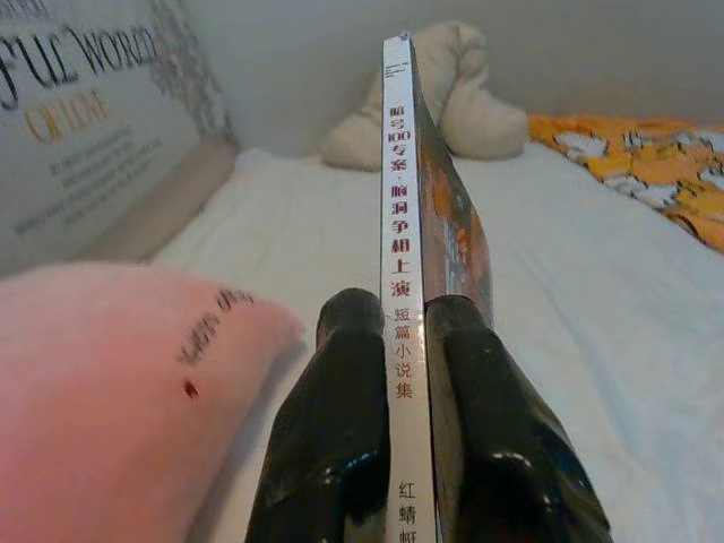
Give me the range from the camera to the spot at (69, 187). Give it in inches. Round it. Approximately 22 inches.
Is the spot at (28, 210) farther from the camera than the spot at (161, 355), or is it the other way around? The spot at (28, 210).
I wonder if the spot at (6, 180) is further away from the camera than the spot at (19, 396). Write 1 for yes and 0 for no. 1
